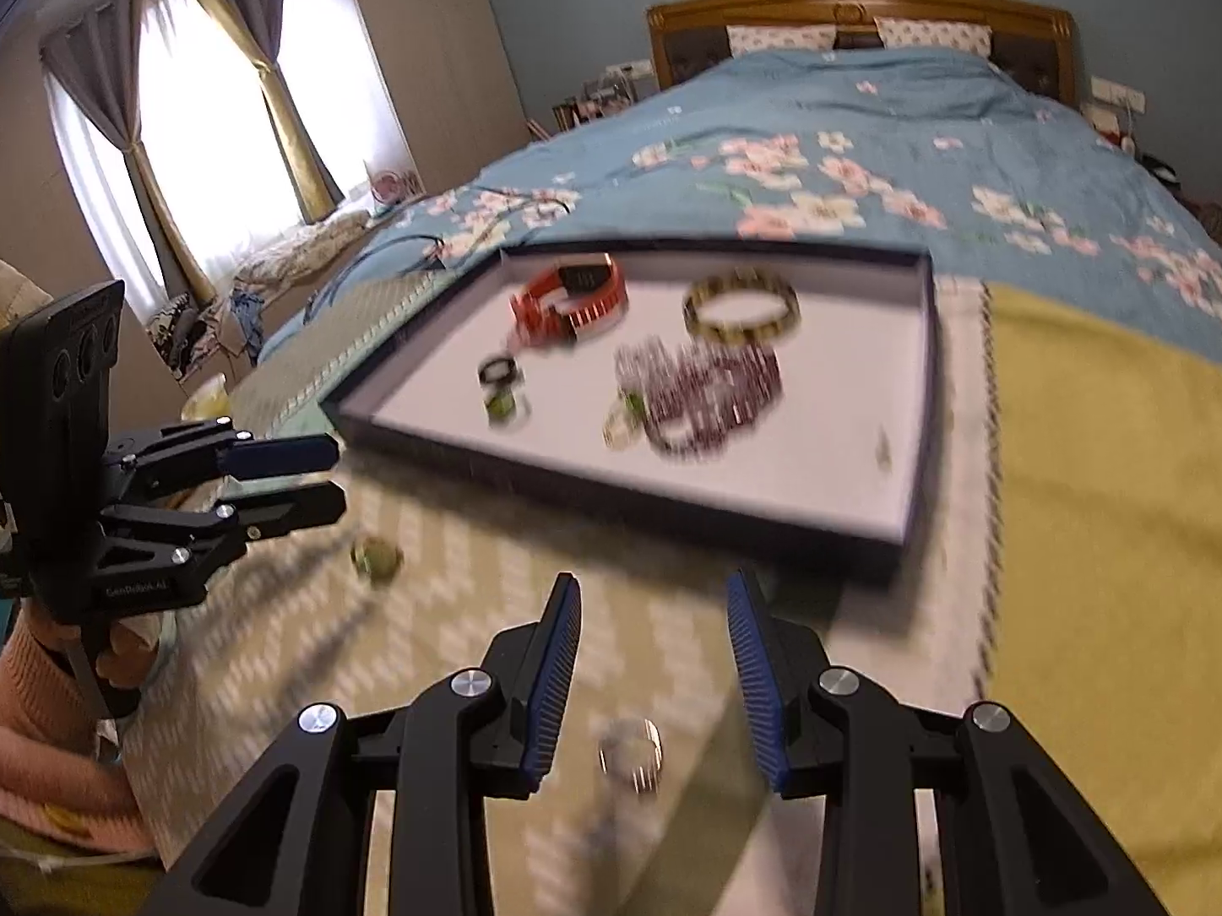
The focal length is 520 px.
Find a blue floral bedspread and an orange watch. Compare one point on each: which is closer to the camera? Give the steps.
Blue floral bedspread: at (861, 147), depth ≈ 71.2 cm
Orange watch: at (566, 322), depth ≈ 28.1 cm
Compare the depths: 28.1 < 71.2
Closer to the camera: orange watch
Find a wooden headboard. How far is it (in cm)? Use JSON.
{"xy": [683, 40], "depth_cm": 172.0}
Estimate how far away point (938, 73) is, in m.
1.13
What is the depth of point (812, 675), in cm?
8.2
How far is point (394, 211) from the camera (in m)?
2.04
